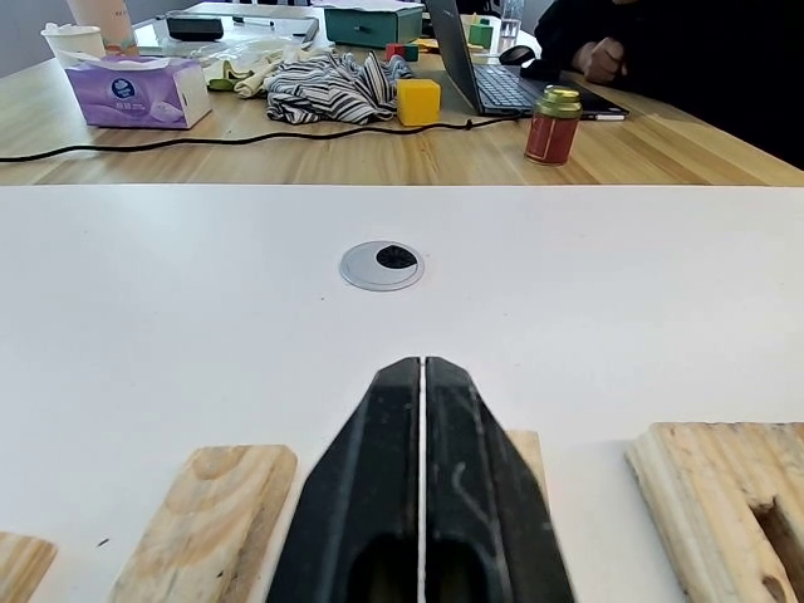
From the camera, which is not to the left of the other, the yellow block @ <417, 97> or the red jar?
the red jar
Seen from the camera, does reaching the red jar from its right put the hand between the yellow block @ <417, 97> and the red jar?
no
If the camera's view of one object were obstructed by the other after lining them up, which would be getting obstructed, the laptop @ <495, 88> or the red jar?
the laptop
